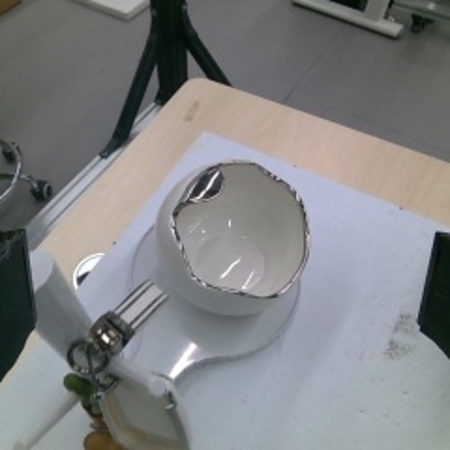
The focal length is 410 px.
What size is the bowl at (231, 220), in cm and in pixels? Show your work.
Real size ~ 13.1 cm
Opposite edges: (231, 162), (231, 314)
Size in the image = 314 - 162 = 152 px
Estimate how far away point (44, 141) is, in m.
1.418
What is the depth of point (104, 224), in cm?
47.5
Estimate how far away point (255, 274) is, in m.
0.385
